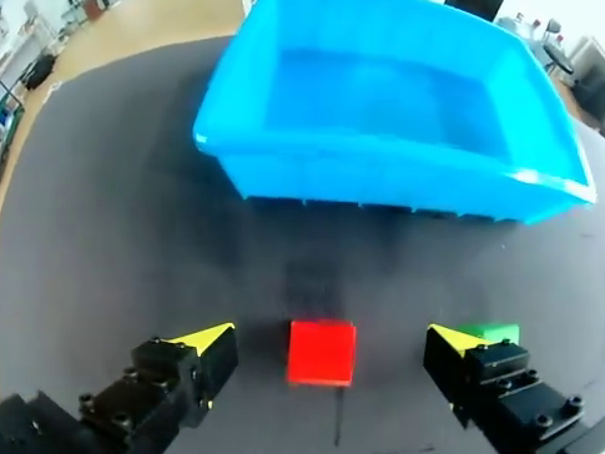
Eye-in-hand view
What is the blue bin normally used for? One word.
Storage
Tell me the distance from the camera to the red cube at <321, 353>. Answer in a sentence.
I'd estimate 11.0 cm.
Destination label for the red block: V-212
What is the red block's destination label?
V-212
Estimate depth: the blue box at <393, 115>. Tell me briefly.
Maybe 17.5 cm.
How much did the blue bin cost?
Can't tell from the photo
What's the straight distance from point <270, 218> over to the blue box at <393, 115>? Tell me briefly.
Roughly 11.7 cm in a straight line.
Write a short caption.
A robot gripper hovers over a dark surface with a red block, a green block and a blue bin.
